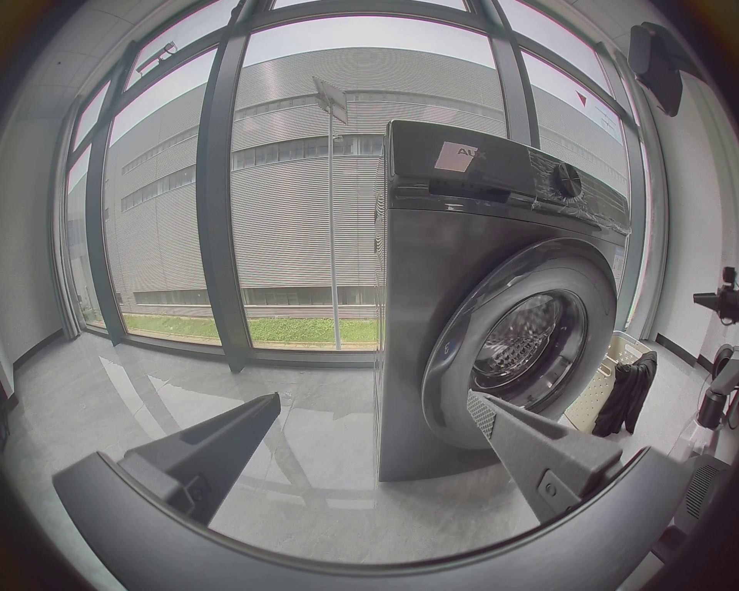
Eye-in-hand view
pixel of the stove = stove not found
est. distance pixel x=420, y=384 to the grey slatted building at x=293, y=207 (inches) = 35
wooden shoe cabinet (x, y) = no wooden shoe cabinet in view
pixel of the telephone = not in frame
grass strip (x, y) = x=308, y=330
